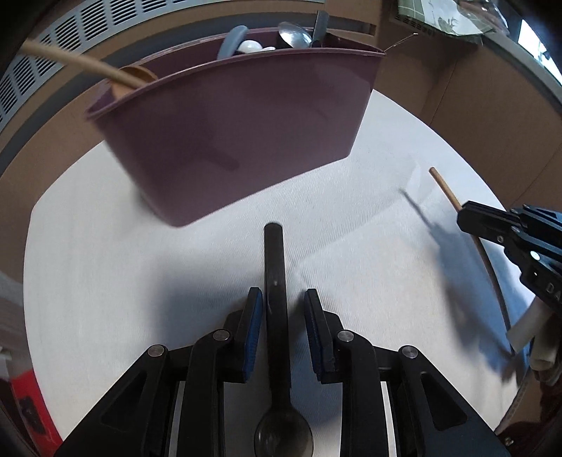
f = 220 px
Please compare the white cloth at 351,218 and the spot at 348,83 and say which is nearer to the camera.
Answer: The spot at 348,83
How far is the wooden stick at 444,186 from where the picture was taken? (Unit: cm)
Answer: 12.1 cm
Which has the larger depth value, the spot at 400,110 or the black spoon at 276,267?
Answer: The spot at 400,110
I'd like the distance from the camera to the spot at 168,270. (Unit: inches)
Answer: 5.2 in
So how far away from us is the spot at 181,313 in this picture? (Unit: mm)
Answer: 119 mm
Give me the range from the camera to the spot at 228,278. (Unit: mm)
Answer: 131 mm
